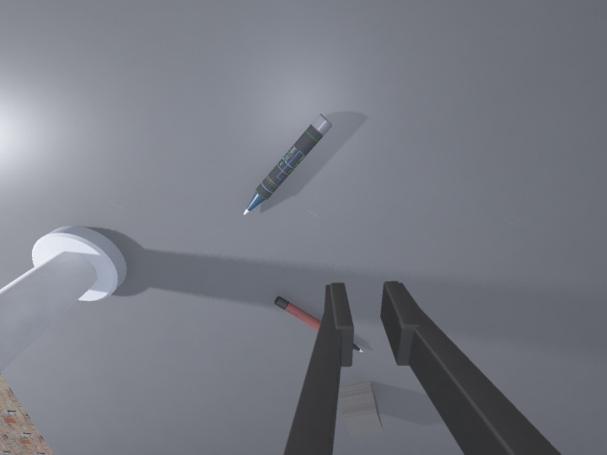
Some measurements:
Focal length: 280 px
Looking at this photo, what's the depth of the pen at x=302, y=315 in centimetres?
Answer:
34 cm
Identify whichever of the spot at x=158, y=70 and the spot at x=308, y=252 lies farther from the camera.
Answer:
the spot at x=308, y=252
What's the distance from my viewpoint to the marker at x=290, y=161 in centimetres?
Answer:
25 cm
What's the camera depth reading for the spot at x=363, y=33 in centimetres?
Answer:
22 cm
Depth reading at the spot at x=258, y=388 in centimetres?
Answer:
42 cm
